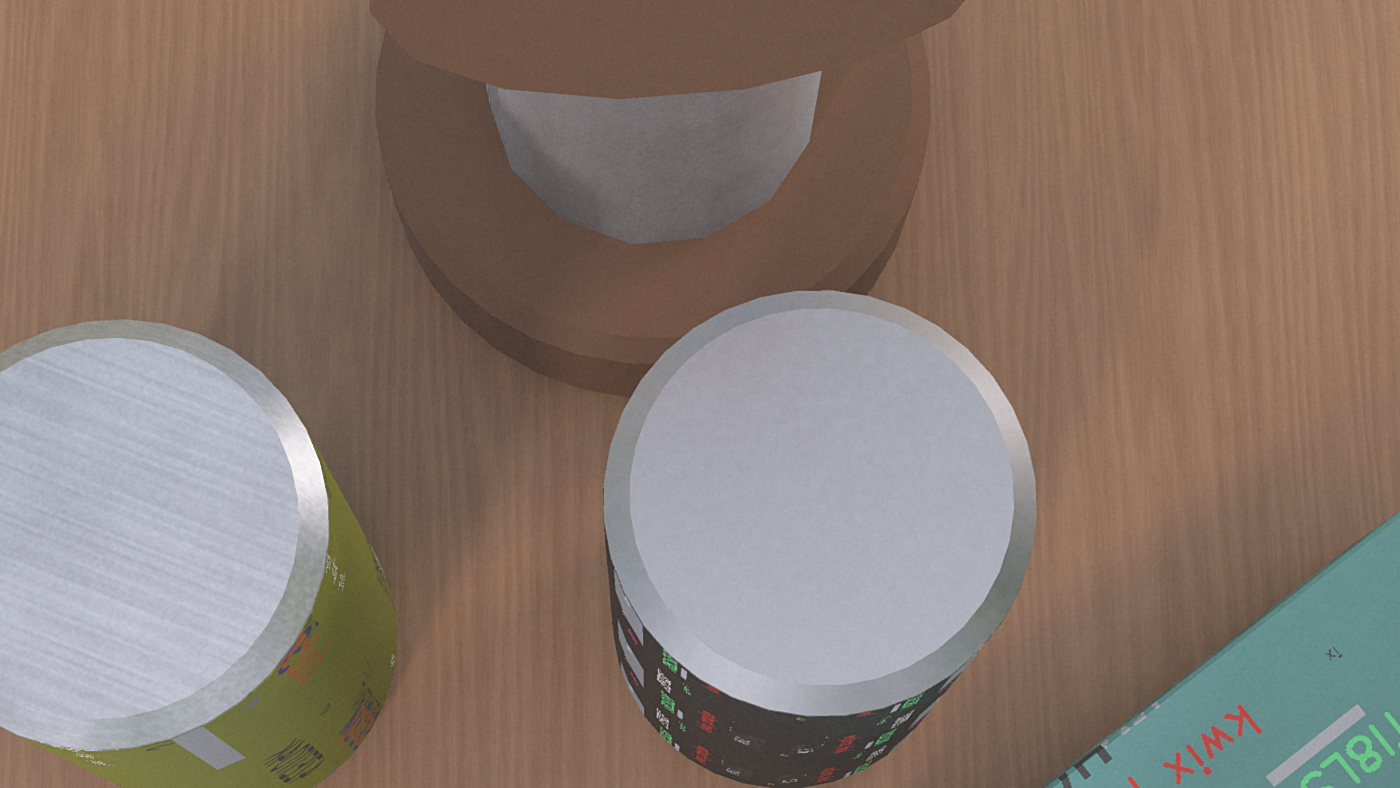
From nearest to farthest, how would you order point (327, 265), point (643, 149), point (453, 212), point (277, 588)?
point (277, 588)
point (643, 149)
point (453, 212)
point (327, 265)

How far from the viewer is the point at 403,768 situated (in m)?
0.514

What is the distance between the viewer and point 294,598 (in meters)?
0.400

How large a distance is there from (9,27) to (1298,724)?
290mm

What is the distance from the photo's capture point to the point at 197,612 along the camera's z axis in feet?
1.305

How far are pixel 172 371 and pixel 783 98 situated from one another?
11.4 cm

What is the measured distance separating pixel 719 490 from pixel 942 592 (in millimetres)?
37

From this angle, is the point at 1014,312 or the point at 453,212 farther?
the point at 1014,312

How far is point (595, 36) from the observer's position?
0.363m

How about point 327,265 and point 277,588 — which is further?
point 327,265

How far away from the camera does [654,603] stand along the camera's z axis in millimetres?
400

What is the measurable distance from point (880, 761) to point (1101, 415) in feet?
0.269

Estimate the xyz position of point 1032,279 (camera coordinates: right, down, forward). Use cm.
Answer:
(6.7, -2.3, 54.0)

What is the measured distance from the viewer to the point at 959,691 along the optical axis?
0.520 m

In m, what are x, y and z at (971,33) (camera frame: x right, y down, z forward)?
(0.056, -0.074, 0.552)

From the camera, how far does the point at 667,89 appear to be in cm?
38.5

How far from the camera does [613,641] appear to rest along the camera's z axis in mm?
521
